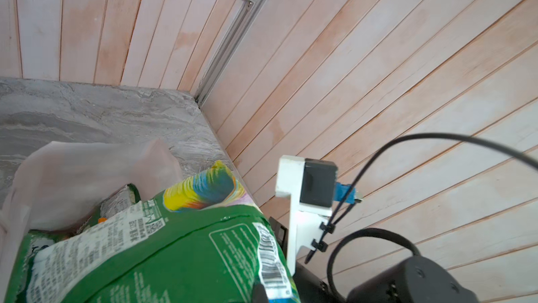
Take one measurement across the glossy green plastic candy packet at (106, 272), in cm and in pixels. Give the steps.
Real span ≈ 13.5 cm
Edges: (10, 282), (282, 255)
Span in pixels = sqrt((282 - 10)^2 + (282 - 255)^2) = 273 px
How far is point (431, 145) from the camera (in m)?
0.490
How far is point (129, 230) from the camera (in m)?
0.118
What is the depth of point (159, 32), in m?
0.599
